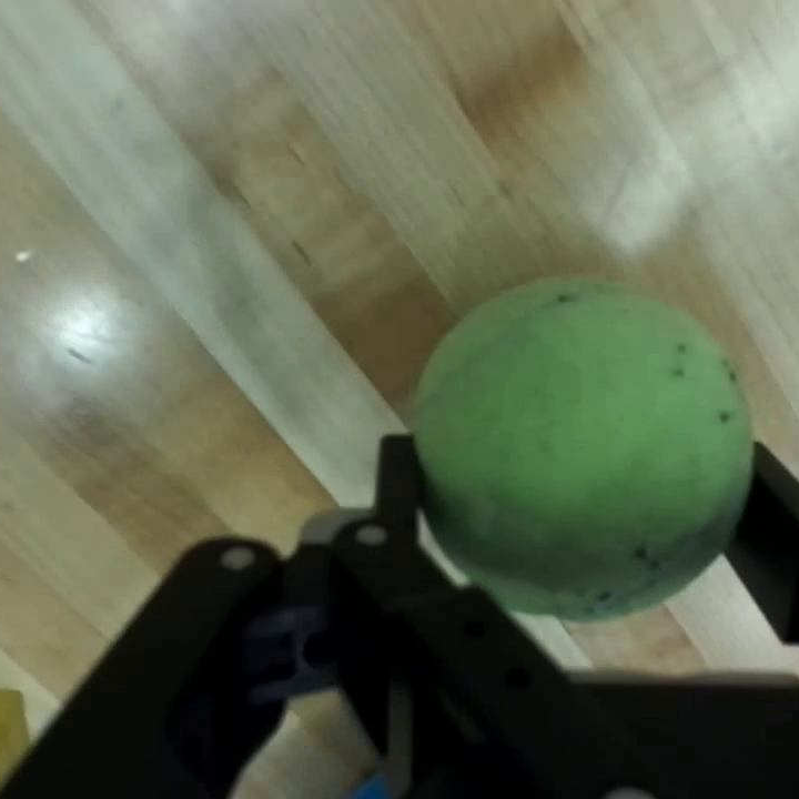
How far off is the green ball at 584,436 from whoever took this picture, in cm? 13.7
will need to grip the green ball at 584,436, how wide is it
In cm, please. 5.9
